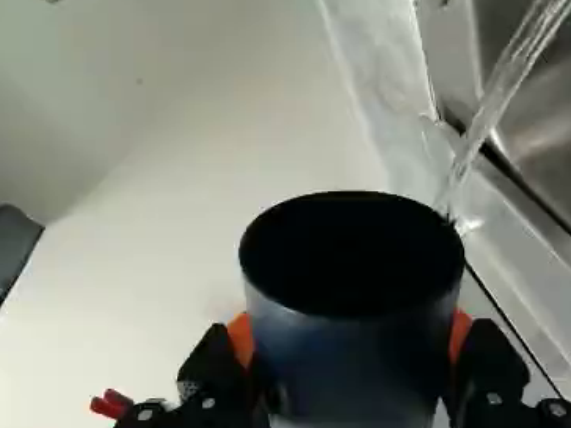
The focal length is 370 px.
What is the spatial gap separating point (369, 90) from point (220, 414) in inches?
16.29

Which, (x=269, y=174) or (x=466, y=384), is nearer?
(x=466, y=384)

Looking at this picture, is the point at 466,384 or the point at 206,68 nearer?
the point at 466,384

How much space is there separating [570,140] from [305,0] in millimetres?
300

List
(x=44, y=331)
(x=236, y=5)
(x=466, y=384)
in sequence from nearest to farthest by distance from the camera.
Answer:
(x=466, y=384), (x=236, y=5), (x=44, y=331)

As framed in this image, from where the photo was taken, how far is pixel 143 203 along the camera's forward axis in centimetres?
53.8

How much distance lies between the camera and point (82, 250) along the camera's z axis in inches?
22.50

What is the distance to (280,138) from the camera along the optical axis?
0.51 metres

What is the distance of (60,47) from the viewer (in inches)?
16.72

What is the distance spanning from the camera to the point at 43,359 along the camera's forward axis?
0.69 metres

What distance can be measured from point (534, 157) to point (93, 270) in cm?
58.7

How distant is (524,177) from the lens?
303 millimetres

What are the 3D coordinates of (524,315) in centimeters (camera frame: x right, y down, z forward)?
(29.2, 12.5, 41.2)

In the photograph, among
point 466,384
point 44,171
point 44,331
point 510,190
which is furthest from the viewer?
point 44,331

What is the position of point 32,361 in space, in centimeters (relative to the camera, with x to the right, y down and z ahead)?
(-42.2, 25.2, 69.4)

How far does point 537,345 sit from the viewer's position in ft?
1.26

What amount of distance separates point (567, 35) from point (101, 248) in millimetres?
600

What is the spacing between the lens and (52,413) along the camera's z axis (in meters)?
0.79

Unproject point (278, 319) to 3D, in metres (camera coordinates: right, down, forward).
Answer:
(-0.002, 0.028, 0.101)

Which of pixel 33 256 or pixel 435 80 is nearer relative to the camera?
pixel 435 80

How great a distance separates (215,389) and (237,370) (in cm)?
1.2

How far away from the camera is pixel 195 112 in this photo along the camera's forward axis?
1.556 ft

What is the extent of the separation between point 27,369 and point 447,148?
77.2 centimetres
